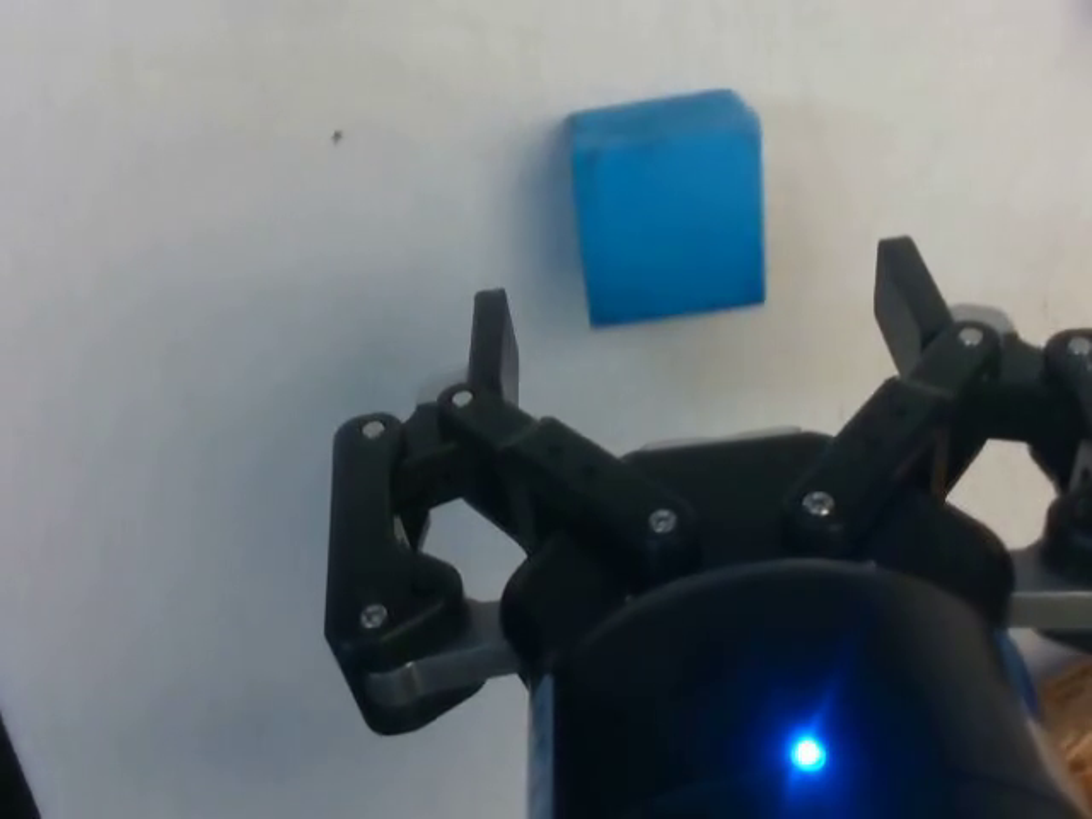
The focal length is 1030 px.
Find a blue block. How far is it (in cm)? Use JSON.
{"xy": [671, 205], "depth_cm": 27.5}
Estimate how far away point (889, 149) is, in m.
0.317
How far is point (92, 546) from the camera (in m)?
0.382
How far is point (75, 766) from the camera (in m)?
0.431
